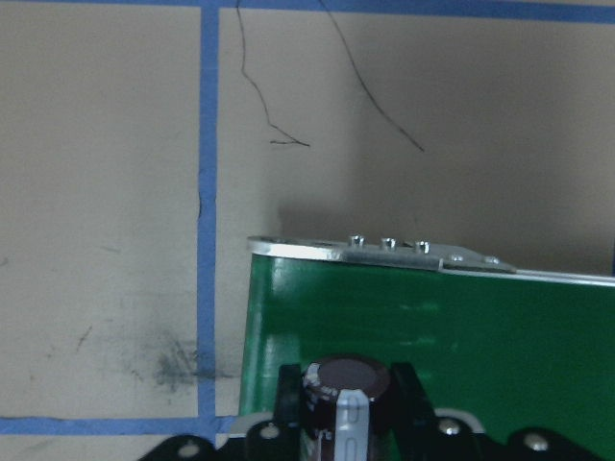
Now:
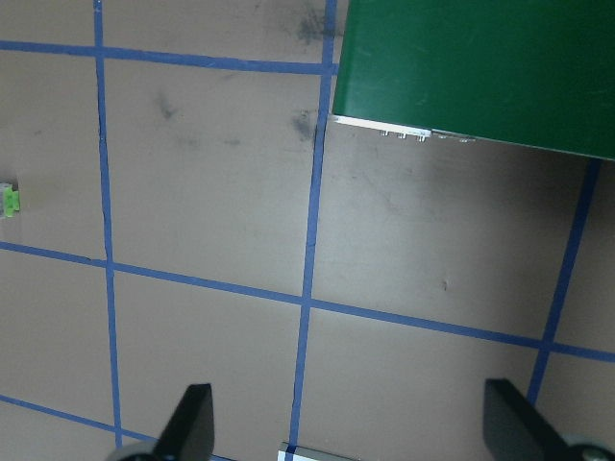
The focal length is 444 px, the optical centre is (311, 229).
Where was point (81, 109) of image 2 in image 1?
out of view
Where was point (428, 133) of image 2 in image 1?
out of view
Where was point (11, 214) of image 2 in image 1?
out of view
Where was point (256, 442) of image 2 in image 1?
out of view
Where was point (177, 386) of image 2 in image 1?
out of view
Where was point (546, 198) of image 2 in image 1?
out of view
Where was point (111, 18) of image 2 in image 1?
out of view
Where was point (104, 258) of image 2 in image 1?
out of view
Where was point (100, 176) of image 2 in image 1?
out of view
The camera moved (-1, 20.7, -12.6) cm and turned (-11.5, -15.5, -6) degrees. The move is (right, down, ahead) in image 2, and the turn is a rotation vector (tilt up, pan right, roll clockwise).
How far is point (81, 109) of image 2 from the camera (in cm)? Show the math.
Same point in image 1: out of view, so can't triangulate
Depth ≈ 48.5 cm
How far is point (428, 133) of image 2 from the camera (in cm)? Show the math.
Same point in image 1: out of view, so can't triangulate
Depth ≈ 34.0 cm
